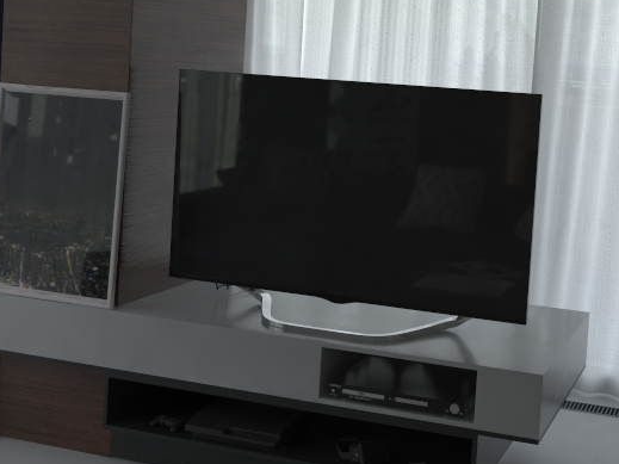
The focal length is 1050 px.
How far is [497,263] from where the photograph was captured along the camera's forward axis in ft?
10.5

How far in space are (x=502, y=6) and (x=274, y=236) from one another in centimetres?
168

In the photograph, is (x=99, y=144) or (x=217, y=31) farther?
(x=217, y=31)

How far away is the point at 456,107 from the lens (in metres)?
3.19

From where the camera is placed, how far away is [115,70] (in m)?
3.48

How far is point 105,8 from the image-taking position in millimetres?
3467

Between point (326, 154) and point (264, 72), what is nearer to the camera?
point (326, 154)

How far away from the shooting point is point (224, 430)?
3428 mm

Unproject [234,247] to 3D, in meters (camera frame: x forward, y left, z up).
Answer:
(3.56, 0.24, -0.05)

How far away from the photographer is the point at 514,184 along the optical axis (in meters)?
3.15

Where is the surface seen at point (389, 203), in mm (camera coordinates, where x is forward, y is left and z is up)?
(3317, -251, 90)

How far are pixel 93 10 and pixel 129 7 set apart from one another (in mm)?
134

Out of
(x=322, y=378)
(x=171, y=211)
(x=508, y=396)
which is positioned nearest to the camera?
(x=508, y=396)

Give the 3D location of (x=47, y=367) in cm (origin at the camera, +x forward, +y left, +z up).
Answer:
(373, 87, -45)

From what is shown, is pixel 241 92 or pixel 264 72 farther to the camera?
pixel 264 72

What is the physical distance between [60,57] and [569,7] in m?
2.10

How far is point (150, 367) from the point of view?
3.50m

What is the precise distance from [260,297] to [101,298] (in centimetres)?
52

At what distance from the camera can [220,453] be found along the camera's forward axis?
3.50 meters

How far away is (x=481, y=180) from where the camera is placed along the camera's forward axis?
319 cm

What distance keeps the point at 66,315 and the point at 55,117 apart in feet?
2.13

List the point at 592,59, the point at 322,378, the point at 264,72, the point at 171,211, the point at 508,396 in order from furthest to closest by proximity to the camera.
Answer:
the point at 264,72, the point at 592,59, the point at 171,211, the point at 322,378, the point at 508,396

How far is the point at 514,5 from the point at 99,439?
2.38 m
